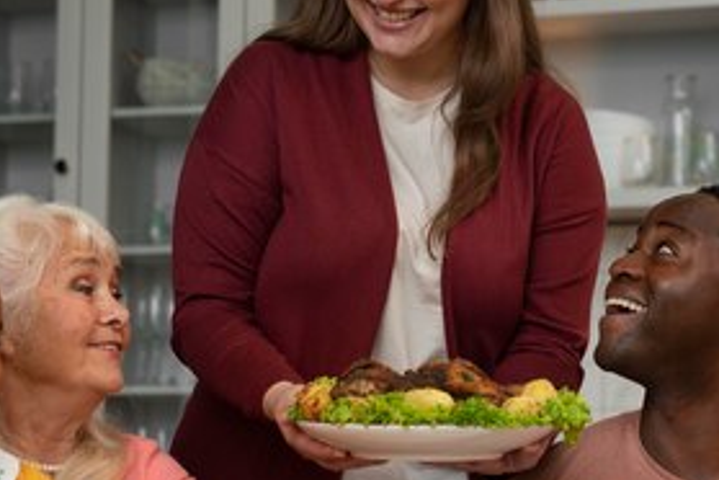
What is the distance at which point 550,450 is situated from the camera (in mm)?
2415

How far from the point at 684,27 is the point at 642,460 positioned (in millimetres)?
2038

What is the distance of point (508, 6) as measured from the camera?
2.54 metres

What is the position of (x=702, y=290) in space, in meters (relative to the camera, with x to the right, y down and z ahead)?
(0.41, 0.06, 2.39)

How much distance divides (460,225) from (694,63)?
76.5 inches

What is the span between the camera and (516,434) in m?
2.10

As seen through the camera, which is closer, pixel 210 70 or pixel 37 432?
pixel 37 432

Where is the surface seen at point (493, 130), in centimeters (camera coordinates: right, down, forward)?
(17, -14, 253)

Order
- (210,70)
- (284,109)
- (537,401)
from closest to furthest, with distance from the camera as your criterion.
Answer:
(537,401) → (284,109) → (210,70)

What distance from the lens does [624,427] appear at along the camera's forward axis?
243 centimetres

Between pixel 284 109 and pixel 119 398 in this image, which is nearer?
pixel 284 109

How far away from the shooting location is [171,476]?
2348mm

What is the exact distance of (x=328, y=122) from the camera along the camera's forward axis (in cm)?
254

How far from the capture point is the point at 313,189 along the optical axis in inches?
99.0

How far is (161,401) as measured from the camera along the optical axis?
4387 mm

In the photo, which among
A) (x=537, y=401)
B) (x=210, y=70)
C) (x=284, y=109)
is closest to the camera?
(x=537, y=401)

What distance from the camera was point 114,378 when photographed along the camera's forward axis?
2.35m

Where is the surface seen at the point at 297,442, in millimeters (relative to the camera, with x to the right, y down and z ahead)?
(-68, 223, 2205)

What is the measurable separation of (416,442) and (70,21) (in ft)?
8.68

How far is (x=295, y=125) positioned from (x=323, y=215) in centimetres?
12

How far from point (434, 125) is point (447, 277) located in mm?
214

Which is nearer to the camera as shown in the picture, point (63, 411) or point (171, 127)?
point (63, 411)

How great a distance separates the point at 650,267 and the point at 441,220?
0.89 ft
